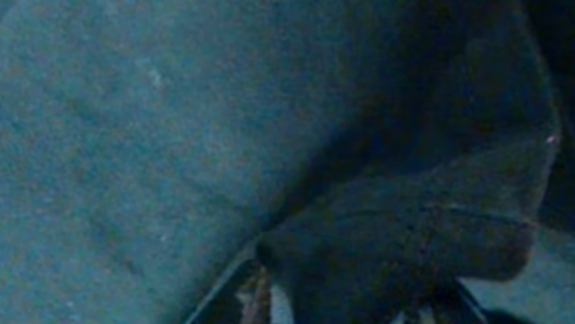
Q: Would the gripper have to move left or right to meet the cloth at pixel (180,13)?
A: left
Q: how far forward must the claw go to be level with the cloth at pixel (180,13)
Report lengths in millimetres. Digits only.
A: 50
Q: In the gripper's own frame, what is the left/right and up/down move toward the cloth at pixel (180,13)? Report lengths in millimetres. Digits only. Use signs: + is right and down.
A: -35, -36
